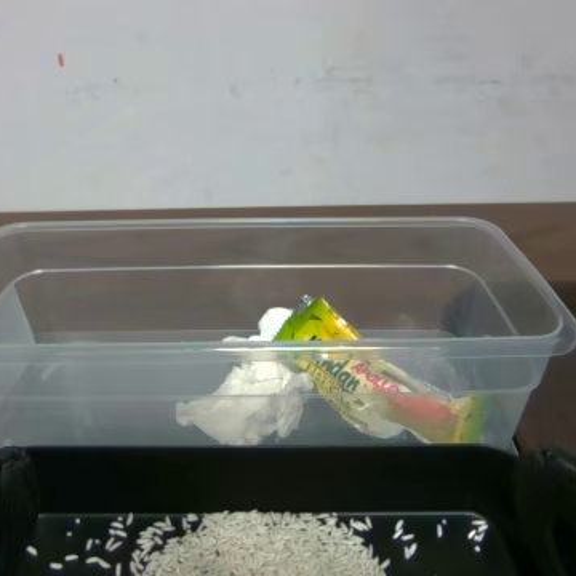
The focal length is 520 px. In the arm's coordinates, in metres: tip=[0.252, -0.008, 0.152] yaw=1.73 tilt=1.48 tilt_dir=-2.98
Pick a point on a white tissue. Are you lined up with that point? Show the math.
White tissue: at (250, 410)
Going straight down, the gripper lands: below the picture
Gap right in the picture ≈ -0.009 m
Gap up in the picture ≈ 0.118 m
Picture right, in the arm's axes = (cos(yaw), sin(yaw)) = (cos(1.73), sin(1.73)) = (-0.159, 0.987)
Picture up, in the arm's axes = (-sin(yaw), cos(yaw)) = (-0.987, -0.159)
Move = gap right * picture right + gap up * picture up = -0.009 * (-0.159, 0.987) + 0.118 * (-0.987, -0.159) = (-0.115, -0.028) m
Goal = tip + move = (0.252, -0.008) + (-0.115, -0.028) = (0.137, -0.036) m
Length of the move = sqrt((-0.115)^2 + (-0.028)^2) = 0.118 m
Lined up (within 0.02 m)? 0.118 >= 0.02, so no
